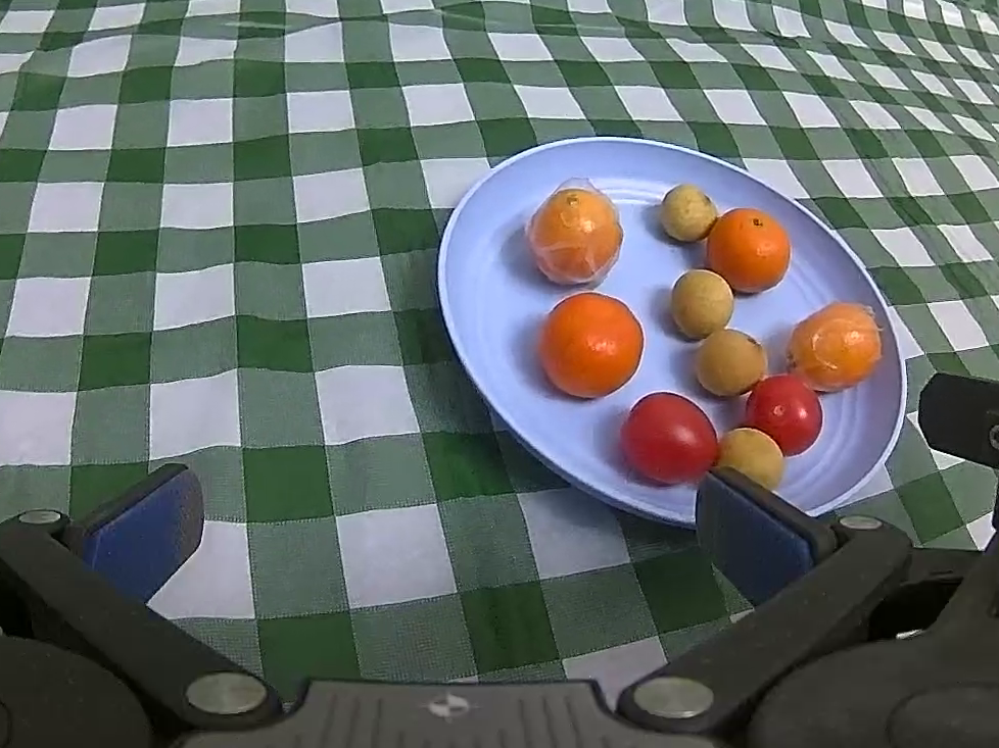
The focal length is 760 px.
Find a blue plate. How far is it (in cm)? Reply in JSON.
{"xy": [494, 296], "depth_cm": 30.4}
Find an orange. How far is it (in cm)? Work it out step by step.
Pixel: (590, 342)
Edge pixels: (576, 396), (605, 295)
Apparent size = √((605 - 576)² + (396 - 295)²) = 105 px
Actual size ≈ 3.8 cm
Distance from the camera = focal length × actual size / apparent size = 760 × 3.8 / 105 = 27.5 cm
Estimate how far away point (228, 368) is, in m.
0.269
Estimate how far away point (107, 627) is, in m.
0.066
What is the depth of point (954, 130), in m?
0.476
